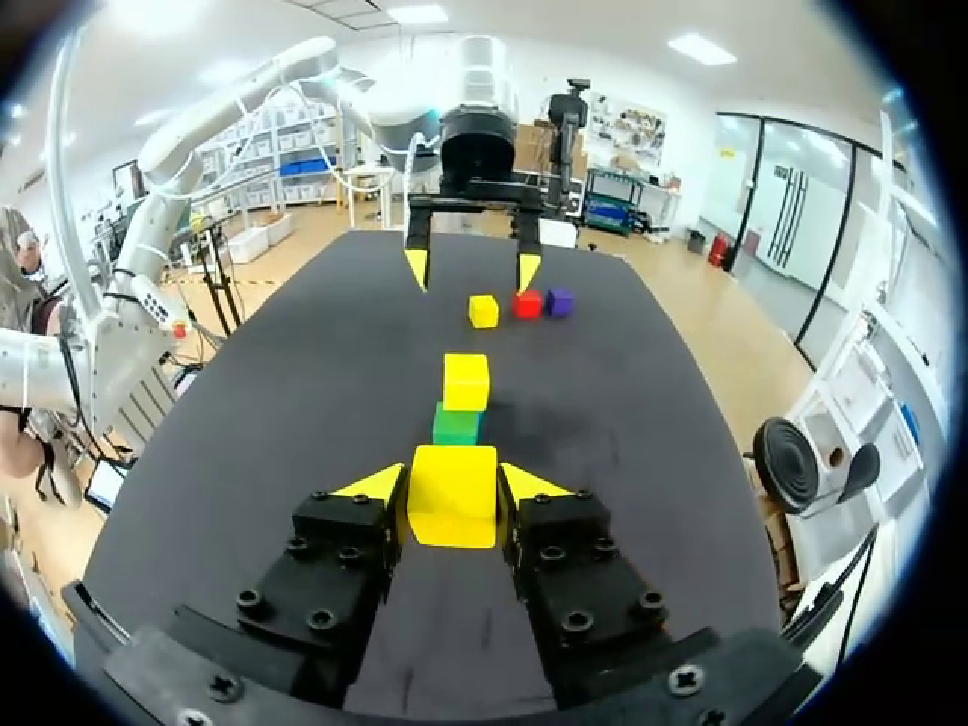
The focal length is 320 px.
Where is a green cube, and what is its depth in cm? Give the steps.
Location: (456, 427)
Endpoints: (433, 422), (478, 428)
Size in pixels = √((478 − 433)² + (428 − 422)²) = 45 px
True size ≈ 3.2 cm
Depth = focal length × true size ÷ size in pixels = 320 × 3.2 ÷ 45 = 22.8 cm
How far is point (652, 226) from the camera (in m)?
3.668
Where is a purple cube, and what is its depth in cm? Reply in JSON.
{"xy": [560, 301], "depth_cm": 44.1}
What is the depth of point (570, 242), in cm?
238.2
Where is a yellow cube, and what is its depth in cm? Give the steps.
Location: (465, 369)
Endpoints: (466, 354), (466, 410)
Size in pixels = 410 − 354 = 56 px
True size ≈ 4.0 cm
Depth = focal length × true size ÷ size in pixels = 320 × 4.0 ÷ 56 = 22.9 cm
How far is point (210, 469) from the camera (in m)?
0.219
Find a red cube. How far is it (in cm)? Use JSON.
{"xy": [530, 303], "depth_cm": 43.2}
